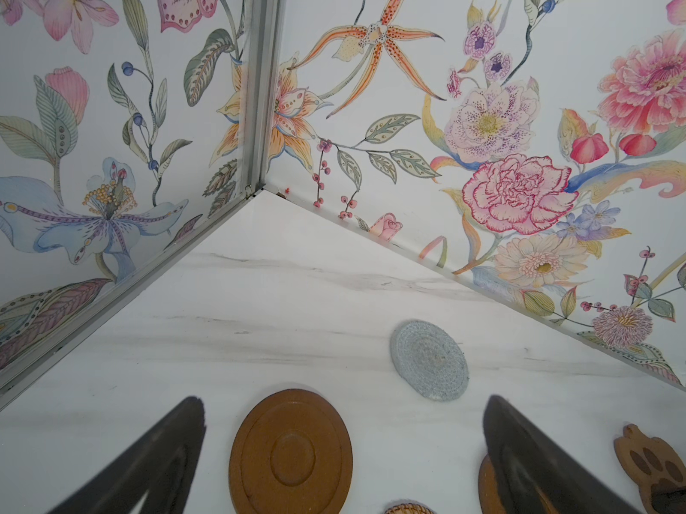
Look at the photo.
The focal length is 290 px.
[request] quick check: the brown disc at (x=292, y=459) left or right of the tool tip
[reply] Left.
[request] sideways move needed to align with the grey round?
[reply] 113 mm to the right.
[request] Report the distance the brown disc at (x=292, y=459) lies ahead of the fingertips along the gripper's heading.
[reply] Approximately 92 mm.
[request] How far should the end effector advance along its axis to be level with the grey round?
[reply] Approximately 219 mm.
